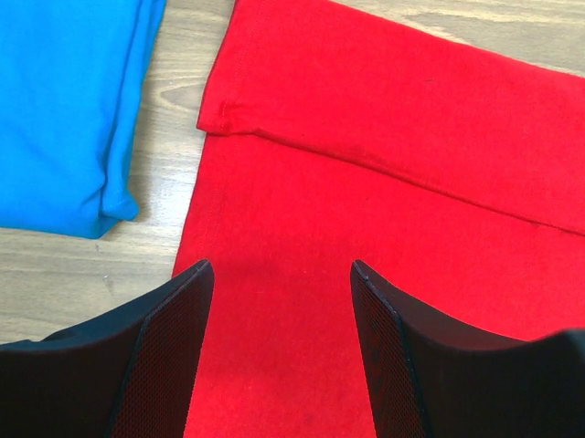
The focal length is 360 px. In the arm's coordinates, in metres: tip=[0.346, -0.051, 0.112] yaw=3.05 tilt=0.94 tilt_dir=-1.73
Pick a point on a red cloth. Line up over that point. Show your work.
Red cloth: at (378, 141)
Going straight down, the gripper lands at: (272, 260)
Gap right in the image ~ 0.072 m
Gap up in the image ~ 0.081 m
Image right, in the arm's axes = (cos(yaw), sin(yaw)) = (cos(3.05), sin(3.05)) = (-0.996, 0.091)
Image up, in the arm's axes = (-sin(yaw), cos(yaw)) = (-0.091, -0.996)
Move = gap right * image right + gap up * image up = 0.072 * (-0.996, 0.091) + 0.081 * (-0.091, -0.996) = (-0.079, -0.074) m
Target = tip + move = (0.346, -0.051) + (-0.079, -0.074) = (0.267, -0.125) m
Distance to move = sqrt((-0.079)**2 + (-0.074)**2) = 0.108 m
Lined up to begin with (within 0.02 m)? 0.108 >= 0.02, so no
